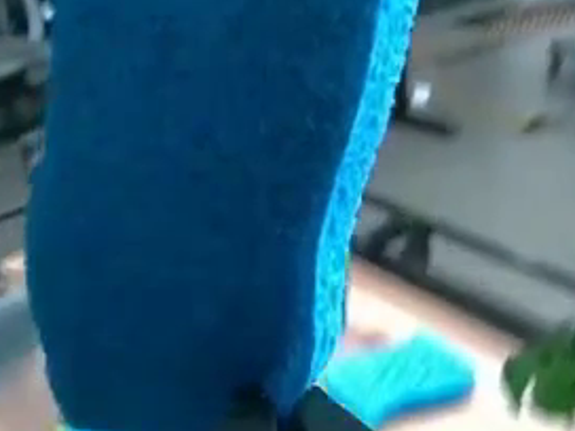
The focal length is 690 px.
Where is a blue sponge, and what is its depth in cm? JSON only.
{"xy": [235, 15], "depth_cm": 9.3}
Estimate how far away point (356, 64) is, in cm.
9.0
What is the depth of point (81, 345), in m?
0.120
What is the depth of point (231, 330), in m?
0.107
